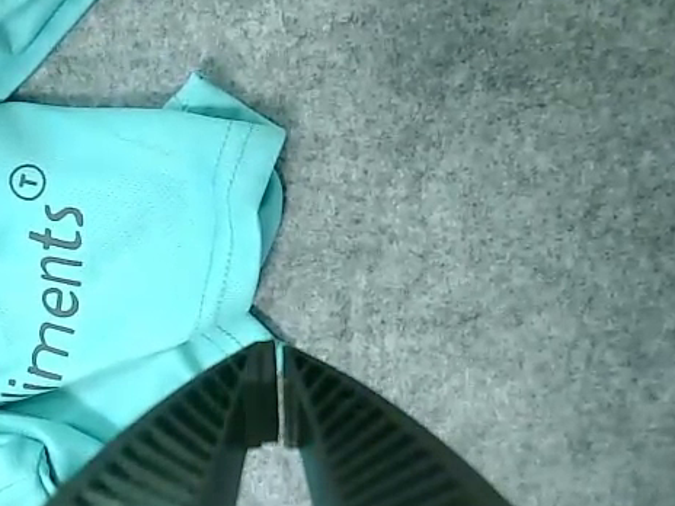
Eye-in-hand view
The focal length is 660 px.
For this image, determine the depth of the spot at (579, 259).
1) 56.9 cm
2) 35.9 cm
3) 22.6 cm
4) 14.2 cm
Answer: 3
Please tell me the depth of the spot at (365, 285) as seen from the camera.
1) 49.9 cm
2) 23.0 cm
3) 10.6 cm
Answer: 2
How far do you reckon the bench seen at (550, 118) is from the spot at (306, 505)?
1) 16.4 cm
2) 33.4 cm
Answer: 1
